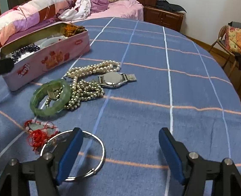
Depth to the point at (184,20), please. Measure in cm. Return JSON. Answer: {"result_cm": 159.4}
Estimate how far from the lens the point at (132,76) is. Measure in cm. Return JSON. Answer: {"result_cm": 21.6}
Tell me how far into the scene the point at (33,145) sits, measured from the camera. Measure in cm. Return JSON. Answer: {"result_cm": 11.8}
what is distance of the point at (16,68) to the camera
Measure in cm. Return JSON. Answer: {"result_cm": 16.5}
